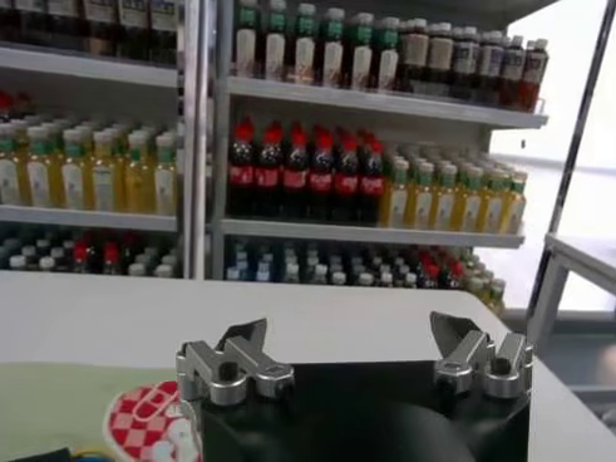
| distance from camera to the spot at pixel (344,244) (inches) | 56 |
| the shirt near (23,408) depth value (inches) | 13 |
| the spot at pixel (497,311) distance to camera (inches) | 49 |
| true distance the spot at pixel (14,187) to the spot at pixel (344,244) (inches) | 36 |
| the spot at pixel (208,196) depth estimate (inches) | 42 |
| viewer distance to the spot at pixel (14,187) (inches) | 42 |
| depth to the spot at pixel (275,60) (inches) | 42 |
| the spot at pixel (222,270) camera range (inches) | 46 |
